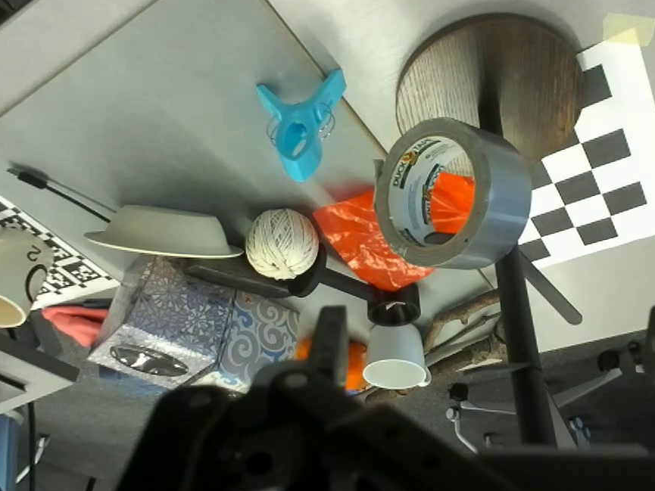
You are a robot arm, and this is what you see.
Input: If a person described the gray masking tape as being to the left of the blue clamp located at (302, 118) here, did they make an error?
(a) yes
(b) no
Output: a
Input: To drop the gray masking tape out of the shot soonest, which way should the camera pan, left or right?
(a) right
(b) left
Output: b
